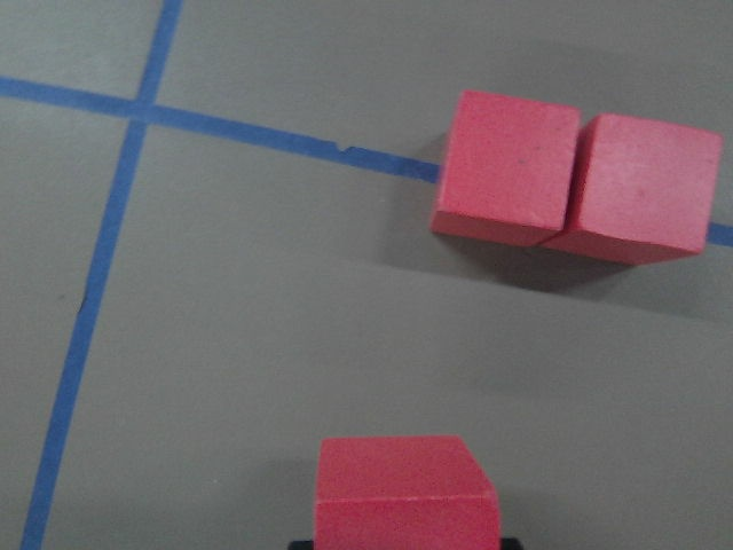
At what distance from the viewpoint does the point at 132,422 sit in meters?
0.256

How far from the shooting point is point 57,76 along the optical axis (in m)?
0.270

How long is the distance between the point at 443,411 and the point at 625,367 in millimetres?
89

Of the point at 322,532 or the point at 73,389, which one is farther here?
the point at 73,389

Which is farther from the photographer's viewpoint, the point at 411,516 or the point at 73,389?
the point at 73,389

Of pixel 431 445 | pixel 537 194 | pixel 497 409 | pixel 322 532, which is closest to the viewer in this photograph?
pixel 322 532

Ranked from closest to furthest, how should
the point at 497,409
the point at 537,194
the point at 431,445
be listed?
the point at 431,445, the point at 537,194, the point at 497,409

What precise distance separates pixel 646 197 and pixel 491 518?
14.1 centimetres

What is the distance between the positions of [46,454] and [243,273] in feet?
0.421

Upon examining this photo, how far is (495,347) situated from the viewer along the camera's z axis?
0.836 feet

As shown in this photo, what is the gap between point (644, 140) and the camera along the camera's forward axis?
21.1cm

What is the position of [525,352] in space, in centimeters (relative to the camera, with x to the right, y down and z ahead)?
(7.6, 3.6, 25.4)

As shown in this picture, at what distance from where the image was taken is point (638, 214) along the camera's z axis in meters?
0.208

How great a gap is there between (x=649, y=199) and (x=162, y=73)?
23.5 cm

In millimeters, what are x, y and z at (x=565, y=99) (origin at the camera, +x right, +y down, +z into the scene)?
(98, -88, 263)

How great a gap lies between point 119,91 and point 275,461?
0.200 meters

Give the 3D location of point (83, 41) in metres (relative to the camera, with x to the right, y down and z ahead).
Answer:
(-0.145, -0.121, 0.271)

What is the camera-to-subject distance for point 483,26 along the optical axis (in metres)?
0.267

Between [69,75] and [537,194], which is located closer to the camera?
[537,194]

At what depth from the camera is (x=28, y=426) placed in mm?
256

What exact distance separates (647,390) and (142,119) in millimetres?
280

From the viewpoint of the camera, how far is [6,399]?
258 mm

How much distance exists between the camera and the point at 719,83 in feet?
0.860
